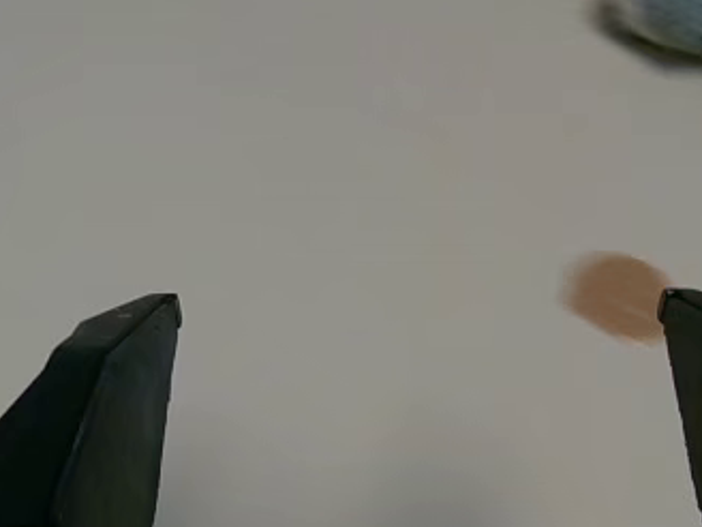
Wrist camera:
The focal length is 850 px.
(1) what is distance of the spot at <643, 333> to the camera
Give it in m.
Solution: 0.245
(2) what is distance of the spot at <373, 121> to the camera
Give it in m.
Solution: 0.304
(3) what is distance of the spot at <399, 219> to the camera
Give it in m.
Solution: 0.271
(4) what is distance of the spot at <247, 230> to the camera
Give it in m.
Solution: 0.264
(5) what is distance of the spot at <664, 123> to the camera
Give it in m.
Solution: 0.311
